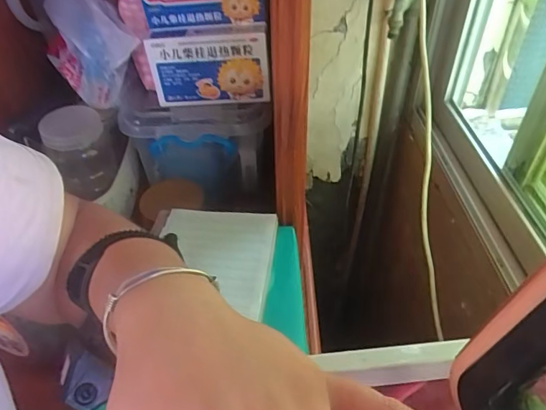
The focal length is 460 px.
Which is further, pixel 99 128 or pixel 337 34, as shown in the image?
pixel 337 34

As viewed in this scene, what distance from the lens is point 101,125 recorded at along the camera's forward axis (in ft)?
1.935

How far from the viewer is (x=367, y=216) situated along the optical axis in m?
1.028

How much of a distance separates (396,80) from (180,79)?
457 millimetres

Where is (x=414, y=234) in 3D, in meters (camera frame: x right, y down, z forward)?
(0.293, 0.060, 0.952)

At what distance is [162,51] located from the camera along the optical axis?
0.543m

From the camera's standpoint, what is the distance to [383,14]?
78.2 centimetres

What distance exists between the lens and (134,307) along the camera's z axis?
0.683ft

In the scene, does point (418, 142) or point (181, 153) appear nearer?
point (181, 153)

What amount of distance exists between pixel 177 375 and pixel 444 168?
69.6 centimetres

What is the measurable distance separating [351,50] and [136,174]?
430mm

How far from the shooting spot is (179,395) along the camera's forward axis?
0.165 m

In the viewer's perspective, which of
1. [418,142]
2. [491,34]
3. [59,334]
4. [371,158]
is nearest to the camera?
[59,334]

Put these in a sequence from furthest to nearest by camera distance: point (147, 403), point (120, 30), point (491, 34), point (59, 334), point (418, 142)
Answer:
point (418, 142), point (491, 34), point (120, 30), point (59, 334), point (147, 403)

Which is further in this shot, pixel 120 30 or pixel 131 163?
pixel 131 163

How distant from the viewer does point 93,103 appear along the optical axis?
0.591m

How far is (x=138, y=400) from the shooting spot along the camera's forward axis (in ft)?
0.560

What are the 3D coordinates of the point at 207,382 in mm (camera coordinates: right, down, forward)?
(-23, 64, 166)

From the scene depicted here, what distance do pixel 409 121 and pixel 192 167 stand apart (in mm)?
440

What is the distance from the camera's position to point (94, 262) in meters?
0.277

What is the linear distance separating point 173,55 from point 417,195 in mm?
566

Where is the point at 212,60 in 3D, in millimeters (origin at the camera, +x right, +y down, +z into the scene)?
(-72, -171, 549)

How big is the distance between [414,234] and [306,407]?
2.737 feet
